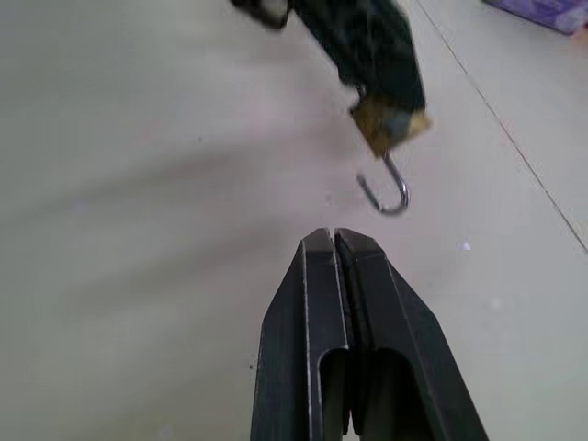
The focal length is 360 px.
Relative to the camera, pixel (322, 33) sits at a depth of 13.0 cm.
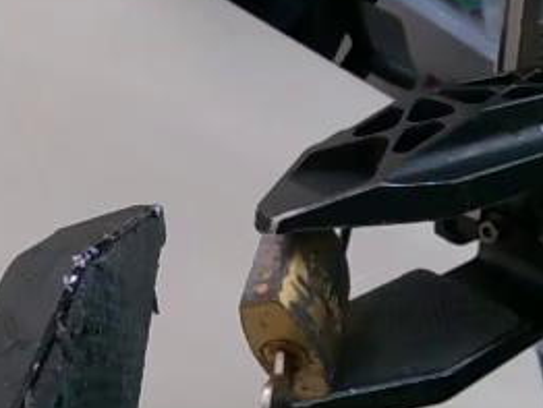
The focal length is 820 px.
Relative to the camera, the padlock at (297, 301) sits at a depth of 11.7 cm.
